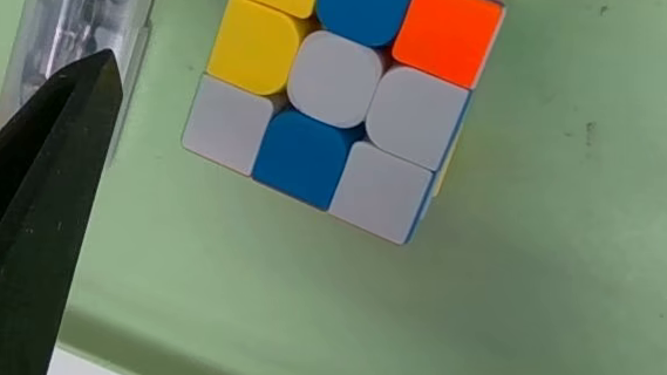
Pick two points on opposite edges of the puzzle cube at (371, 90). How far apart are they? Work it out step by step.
True span ≈ 5.8 cm
Opposite edges: (215, 36), (461, 121)
Apparent span = √((461 − 215)² + (121 − 36)²) = 260 px
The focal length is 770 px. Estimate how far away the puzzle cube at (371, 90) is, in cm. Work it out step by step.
Depth = focal length × true span / apparent span = 770 × 5.8 / 260 = 17.2 cm
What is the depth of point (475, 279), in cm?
21.8
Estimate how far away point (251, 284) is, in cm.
23.5
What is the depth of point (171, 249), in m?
0.239
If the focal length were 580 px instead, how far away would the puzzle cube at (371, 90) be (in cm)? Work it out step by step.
Depth = focal length × true span / apparent span = 580 × 5.8 / 260 = 12.9 cm
